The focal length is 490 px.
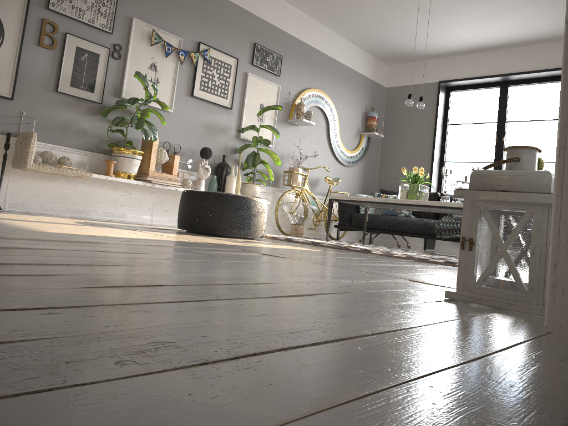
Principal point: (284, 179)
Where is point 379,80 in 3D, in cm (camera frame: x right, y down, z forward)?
(158, -164, 813)

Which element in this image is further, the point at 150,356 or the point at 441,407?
the point at 150,356

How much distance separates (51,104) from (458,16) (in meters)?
4.86

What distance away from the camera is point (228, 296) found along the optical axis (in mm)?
1024

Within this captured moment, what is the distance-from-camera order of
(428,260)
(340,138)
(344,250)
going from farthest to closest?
(340,138)
(344,250)
(428,260)

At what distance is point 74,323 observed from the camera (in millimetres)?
655

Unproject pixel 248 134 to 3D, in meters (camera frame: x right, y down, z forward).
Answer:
(-0.43, -0.54, 5.89)

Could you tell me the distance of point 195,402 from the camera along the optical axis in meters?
0.43

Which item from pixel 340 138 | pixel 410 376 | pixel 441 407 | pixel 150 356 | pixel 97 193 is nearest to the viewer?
pixel 441 407

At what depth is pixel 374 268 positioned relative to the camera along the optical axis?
2.35 m

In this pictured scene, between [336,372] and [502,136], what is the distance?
7276mm

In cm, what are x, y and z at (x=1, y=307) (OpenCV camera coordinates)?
(-40, 18, 69)

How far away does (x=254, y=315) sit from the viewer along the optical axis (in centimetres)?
86

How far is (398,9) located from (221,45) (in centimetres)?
233

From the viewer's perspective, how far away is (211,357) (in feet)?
1.87

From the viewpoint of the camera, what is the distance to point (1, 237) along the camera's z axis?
5.55 feet

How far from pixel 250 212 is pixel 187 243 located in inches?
50.5

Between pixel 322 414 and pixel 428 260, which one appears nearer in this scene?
pixel 322 414

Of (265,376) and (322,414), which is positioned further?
(265,376)

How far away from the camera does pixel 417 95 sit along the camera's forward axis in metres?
7.87

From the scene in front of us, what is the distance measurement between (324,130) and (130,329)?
6513mm

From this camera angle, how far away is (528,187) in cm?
136

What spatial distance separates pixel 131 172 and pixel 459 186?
2.99m
